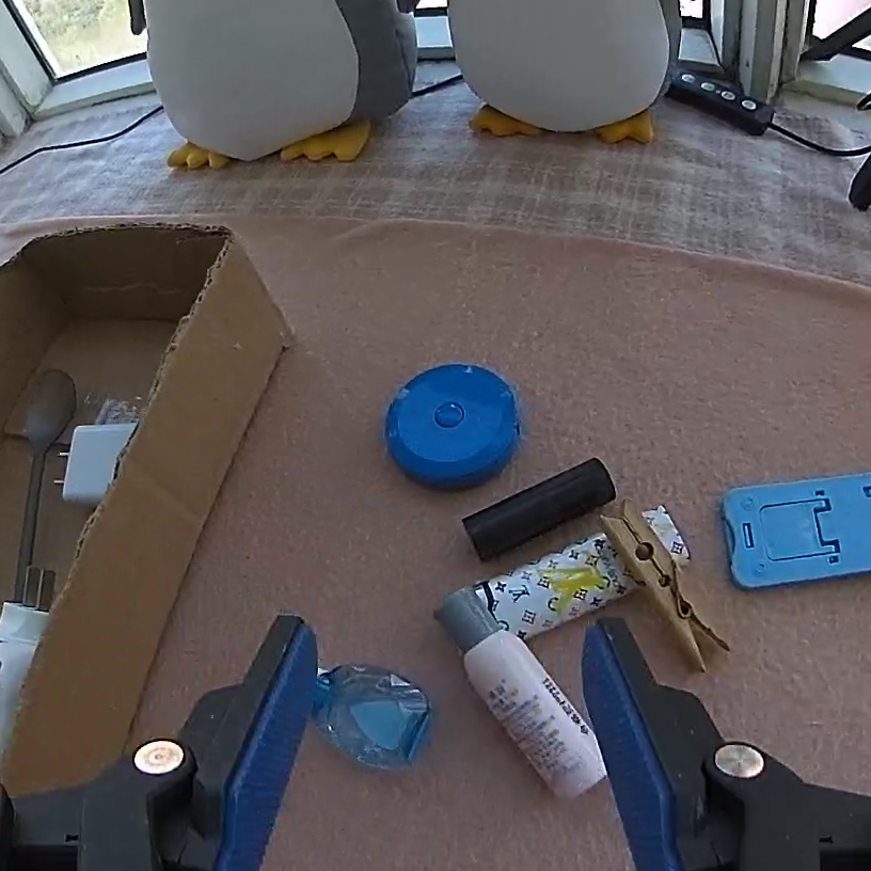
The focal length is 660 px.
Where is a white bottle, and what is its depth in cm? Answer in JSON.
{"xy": [531, 701], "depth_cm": 18.0}
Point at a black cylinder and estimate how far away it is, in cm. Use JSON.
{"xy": [537, 507], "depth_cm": 21.8}
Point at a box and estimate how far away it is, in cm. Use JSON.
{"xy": [190, 490], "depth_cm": 23.5}
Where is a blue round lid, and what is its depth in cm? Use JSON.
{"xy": [454, 424], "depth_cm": 24.0}
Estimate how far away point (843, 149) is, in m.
0.30
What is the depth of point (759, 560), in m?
0.20
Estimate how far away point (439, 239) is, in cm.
30.7
